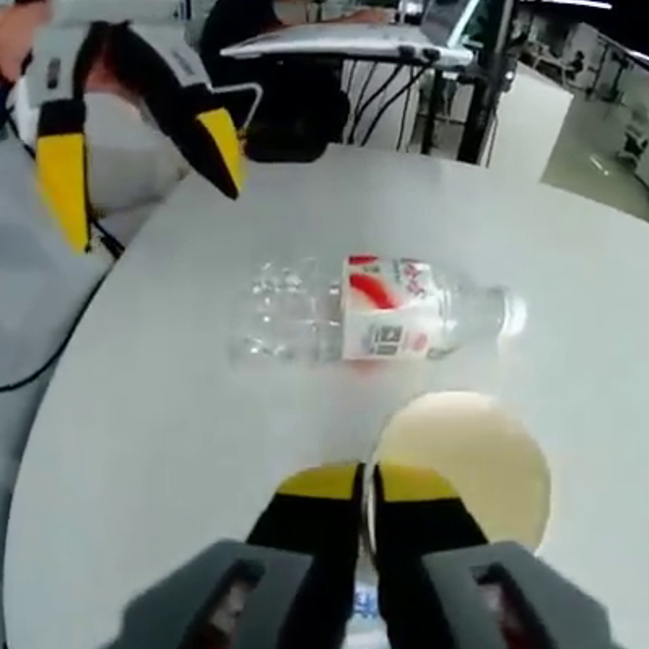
To grasp the bottle at x=389, y=308, the gripper must open about 5.5 cm.
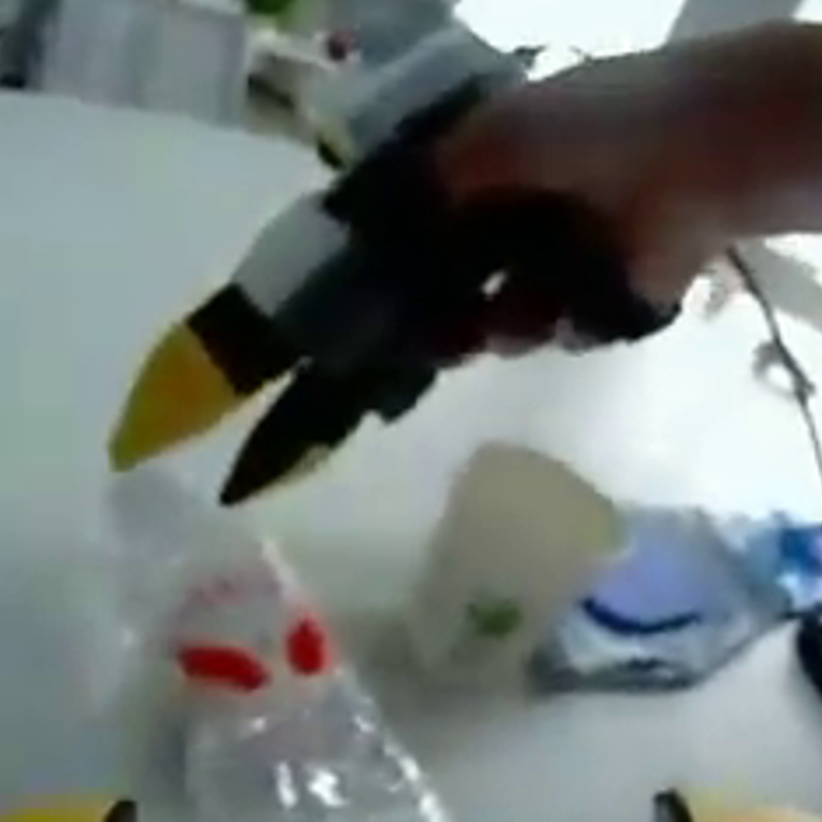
To grasp the pale paper cup at x=526, y=536, the gripper must open about 5.6 cm.
